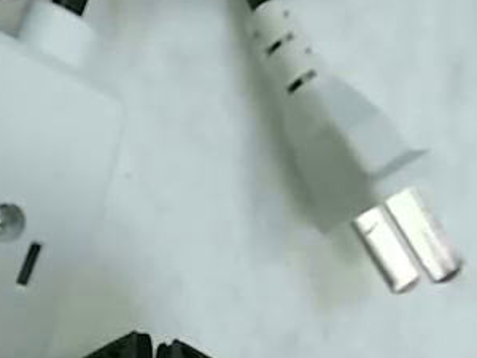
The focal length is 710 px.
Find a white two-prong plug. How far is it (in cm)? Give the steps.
Pixel: (355, 159)
Opposite edges: (297, 163), (393, 128)
Span in pixels = √((393 − 297)² + (163 − 128)²) = 102 px
Real span ≈ 1.7 cm
Distance from the camera = focal length × real span ÷ span in pixels = 710 × 1.7 ÷ 102 = 11.8 cm
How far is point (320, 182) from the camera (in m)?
0.12
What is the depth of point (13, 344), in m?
0.11
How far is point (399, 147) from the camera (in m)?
0.11
